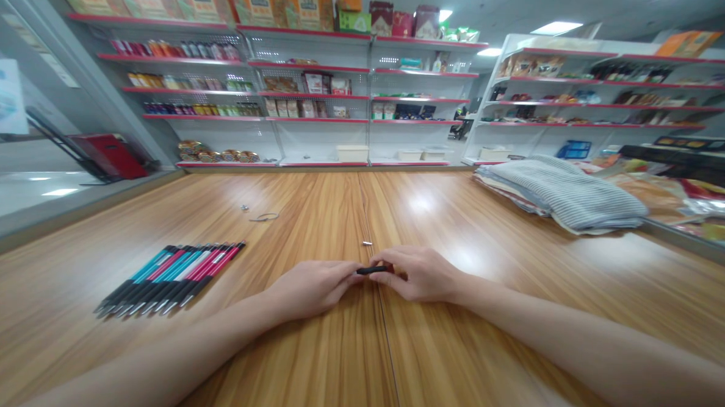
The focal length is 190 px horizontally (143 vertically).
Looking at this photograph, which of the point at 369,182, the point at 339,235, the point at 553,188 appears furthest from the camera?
the point at 369,182

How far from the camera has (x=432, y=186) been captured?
2.032 ft

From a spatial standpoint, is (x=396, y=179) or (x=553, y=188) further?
(x=396, y=179)

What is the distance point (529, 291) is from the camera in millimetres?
252

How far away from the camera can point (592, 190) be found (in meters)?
0.403

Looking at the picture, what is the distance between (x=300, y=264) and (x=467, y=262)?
26.2 cm

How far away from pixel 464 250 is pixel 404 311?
0.179 metres

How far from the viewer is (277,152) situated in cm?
277.8

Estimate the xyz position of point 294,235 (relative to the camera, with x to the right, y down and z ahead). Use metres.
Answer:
(-0.133, 0.084, 0.376)

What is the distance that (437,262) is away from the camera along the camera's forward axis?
226mm

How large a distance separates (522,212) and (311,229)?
20.20 inches

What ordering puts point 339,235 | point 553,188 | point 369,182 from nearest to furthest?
1. point 339,235
2. point 553,188
3. point 369,182

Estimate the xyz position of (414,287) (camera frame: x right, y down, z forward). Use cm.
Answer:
(6.2, 13.3, 21.6)

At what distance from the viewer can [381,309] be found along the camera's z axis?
0.232 meters

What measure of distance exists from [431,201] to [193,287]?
517mm

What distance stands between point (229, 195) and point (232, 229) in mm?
209

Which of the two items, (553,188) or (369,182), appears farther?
(369,182)

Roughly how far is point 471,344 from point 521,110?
11.522ft

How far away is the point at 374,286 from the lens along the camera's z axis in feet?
0.866

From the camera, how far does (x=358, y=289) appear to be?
260mm

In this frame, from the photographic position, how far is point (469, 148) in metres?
2.890

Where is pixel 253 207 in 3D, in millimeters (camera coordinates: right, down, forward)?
(-267, 13, 483)
